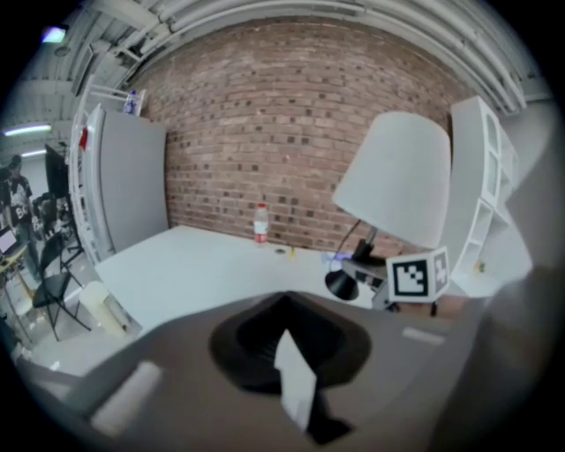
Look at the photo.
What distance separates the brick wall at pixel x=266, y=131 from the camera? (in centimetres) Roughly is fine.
67cm

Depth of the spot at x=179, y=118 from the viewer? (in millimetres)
692mm

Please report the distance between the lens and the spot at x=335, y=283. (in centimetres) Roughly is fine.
29cm

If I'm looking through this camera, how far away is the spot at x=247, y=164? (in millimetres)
744mm

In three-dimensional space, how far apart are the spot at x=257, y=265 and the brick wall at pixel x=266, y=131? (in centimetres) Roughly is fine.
72cm

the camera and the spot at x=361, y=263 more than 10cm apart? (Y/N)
Y

